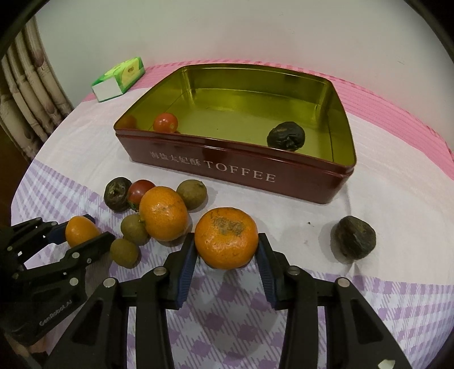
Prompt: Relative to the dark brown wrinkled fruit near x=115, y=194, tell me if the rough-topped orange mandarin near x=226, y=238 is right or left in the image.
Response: right

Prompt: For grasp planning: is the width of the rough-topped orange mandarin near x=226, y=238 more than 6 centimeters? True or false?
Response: false

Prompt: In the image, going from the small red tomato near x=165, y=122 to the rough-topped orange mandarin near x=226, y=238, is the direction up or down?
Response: down

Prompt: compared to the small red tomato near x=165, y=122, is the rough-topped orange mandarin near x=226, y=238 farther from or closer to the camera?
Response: closer

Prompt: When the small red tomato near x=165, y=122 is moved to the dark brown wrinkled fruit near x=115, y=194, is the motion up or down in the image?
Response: down

